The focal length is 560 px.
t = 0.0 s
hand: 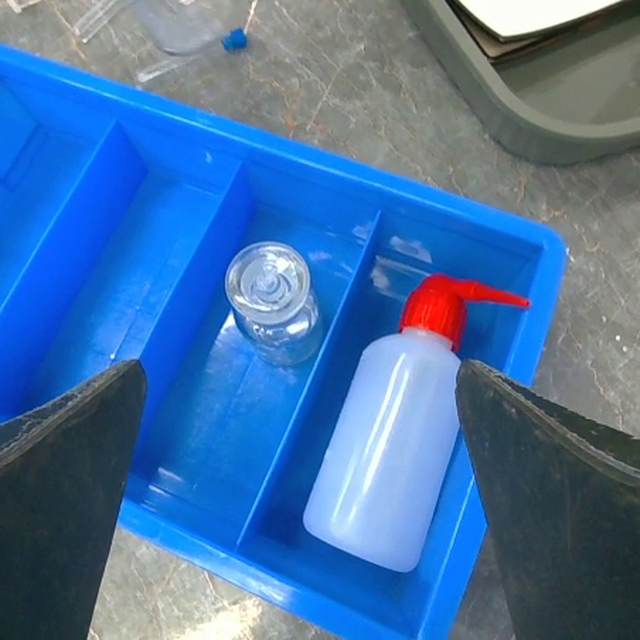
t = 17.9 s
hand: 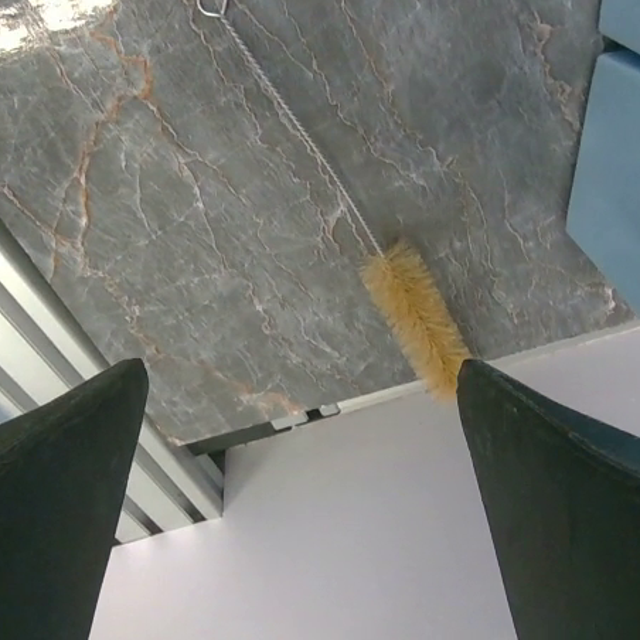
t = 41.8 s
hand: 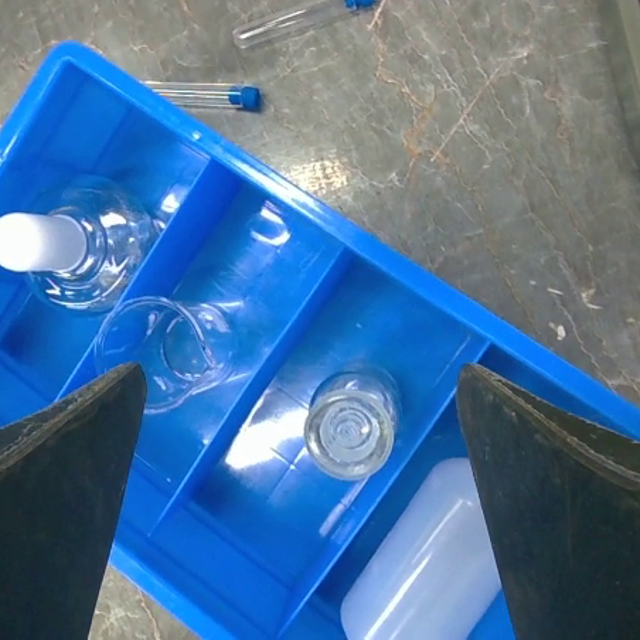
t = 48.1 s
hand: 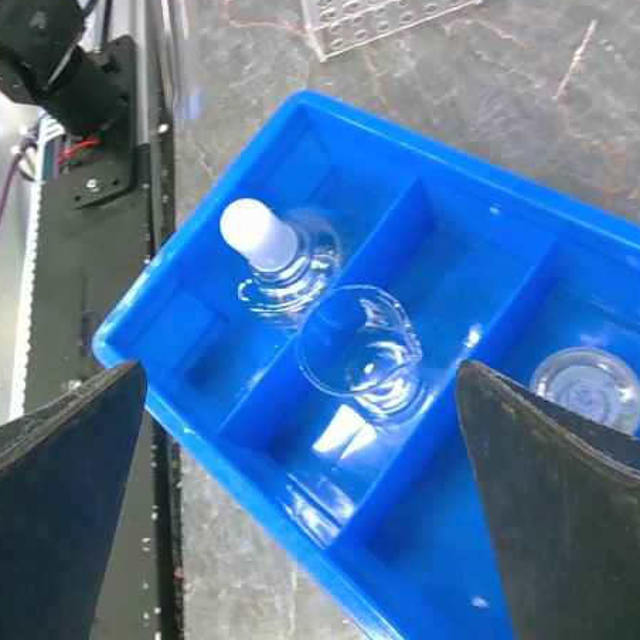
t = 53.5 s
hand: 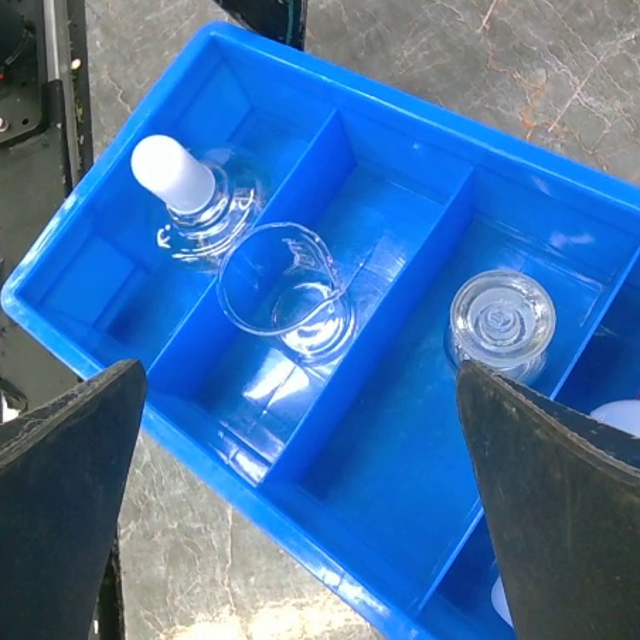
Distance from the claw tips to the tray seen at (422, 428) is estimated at 16.2 cm.
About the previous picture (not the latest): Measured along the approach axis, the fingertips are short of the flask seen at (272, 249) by 13.0 cm.
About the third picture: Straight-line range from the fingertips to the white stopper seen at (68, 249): 17.4 cm.
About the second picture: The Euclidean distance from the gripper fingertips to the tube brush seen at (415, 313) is 9.6 cm.
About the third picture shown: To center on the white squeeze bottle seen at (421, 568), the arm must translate right.
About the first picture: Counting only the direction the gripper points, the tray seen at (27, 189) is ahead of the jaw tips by 22.1 cm.
